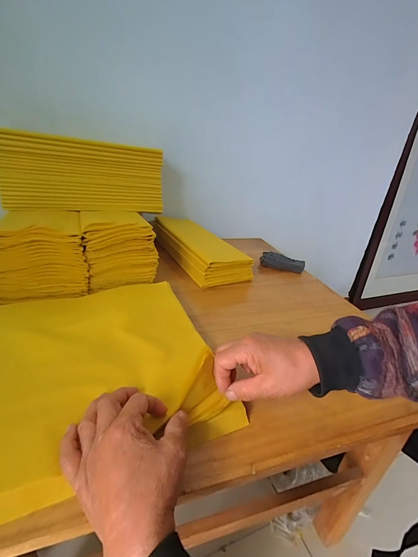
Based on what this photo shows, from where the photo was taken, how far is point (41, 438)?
26.1cm

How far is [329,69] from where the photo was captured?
0.63 meters

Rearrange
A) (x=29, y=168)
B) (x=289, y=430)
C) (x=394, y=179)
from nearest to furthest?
(x=289, y=430)
(x=29, y=168)
(x=394, y=179)

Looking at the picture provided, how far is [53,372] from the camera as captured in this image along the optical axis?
0.33 metres

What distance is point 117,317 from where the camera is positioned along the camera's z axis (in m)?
0.43

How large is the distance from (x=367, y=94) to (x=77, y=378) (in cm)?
104.2

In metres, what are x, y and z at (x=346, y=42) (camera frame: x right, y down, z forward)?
(0.291, -0.500, 0.591)

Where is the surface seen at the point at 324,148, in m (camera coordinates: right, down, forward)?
(0.383, -0.431, 0.924)

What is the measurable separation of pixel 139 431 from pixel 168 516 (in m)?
0.06

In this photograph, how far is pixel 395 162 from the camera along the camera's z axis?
3.629ft

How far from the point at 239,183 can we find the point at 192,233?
38.9 cm

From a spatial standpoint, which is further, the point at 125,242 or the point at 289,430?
the point at 125,242

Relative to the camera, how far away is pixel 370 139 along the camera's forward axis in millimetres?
976

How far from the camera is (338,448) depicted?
30.4cm

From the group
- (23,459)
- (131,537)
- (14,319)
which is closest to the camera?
(131,537)

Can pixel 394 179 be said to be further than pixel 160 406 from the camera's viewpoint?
Yes

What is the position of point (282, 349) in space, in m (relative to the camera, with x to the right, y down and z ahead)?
(0.075, 0.073, 0.286)

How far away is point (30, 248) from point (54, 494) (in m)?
0.34

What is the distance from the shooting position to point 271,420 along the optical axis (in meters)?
0.33

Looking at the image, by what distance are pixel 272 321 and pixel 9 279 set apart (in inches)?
17.40

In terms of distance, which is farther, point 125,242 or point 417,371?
point 125,242

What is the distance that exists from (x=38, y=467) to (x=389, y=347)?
0.33 metres

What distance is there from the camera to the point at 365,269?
54.10 inches
